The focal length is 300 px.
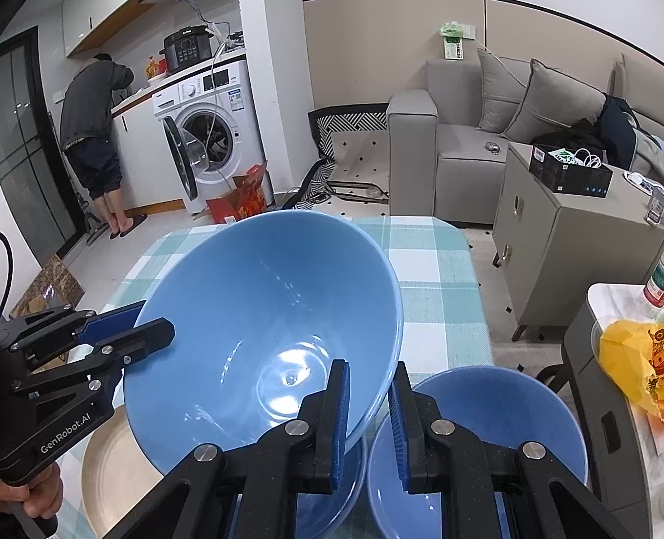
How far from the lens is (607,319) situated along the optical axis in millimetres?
383

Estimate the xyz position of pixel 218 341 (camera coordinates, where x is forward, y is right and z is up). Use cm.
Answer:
(19.8, -8.2, -4.9)

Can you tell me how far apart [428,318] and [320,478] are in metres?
0.327

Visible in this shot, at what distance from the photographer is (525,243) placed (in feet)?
2.172

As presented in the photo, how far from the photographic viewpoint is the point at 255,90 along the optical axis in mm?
1224

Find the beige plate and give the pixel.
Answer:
(108, 477)

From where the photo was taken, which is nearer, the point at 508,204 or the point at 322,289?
the point at 322,289

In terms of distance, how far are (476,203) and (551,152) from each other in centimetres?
63.0

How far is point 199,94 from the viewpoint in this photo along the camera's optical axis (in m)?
1.220

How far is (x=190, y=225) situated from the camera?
1695 mm

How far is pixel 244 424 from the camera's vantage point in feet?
0.557

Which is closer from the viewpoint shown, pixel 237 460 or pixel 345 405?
pixel 237 460

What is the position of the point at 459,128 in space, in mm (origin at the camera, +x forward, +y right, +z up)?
(1331, 632, 751)

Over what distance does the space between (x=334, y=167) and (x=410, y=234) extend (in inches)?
61.70

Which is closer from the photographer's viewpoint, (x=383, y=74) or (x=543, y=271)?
(x=543, y=271)

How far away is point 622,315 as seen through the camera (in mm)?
378

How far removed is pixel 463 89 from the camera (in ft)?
4.265

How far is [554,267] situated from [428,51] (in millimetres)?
1471
